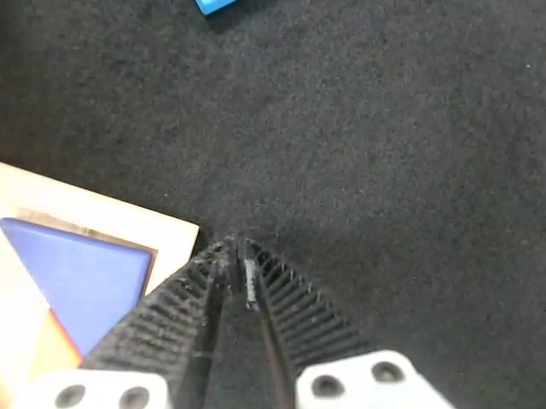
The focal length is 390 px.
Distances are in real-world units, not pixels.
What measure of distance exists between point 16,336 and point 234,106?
10.7 cm

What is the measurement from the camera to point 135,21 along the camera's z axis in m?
0.13

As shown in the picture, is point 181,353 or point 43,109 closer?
point 181,353

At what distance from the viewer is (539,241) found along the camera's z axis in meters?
0.15

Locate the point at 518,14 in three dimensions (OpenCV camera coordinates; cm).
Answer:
(9.5, -7.0, 14.7)

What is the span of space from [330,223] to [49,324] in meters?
0.10

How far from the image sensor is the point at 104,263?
4.89 inches

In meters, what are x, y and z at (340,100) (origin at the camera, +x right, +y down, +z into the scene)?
(0.026, -0.035, 0.140)

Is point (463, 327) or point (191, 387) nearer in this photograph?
point (191, 387)

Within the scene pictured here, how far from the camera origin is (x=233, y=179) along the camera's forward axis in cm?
13.7

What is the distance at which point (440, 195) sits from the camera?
144 millimetres

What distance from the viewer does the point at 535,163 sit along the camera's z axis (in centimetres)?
14.8

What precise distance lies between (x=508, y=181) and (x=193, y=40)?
0.13 meters

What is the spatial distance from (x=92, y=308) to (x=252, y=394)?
0.206 feet

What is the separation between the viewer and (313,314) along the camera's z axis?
0.09 m

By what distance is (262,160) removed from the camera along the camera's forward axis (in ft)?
0.45

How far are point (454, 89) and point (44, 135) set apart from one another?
0.15 metres

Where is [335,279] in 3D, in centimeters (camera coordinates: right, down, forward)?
(2.5, 3.0, 14.1)

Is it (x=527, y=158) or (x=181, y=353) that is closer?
(x=181, y=353)

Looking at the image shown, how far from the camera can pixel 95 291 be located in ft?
0.41

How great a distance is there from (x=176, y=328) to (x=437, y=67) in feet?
0.41
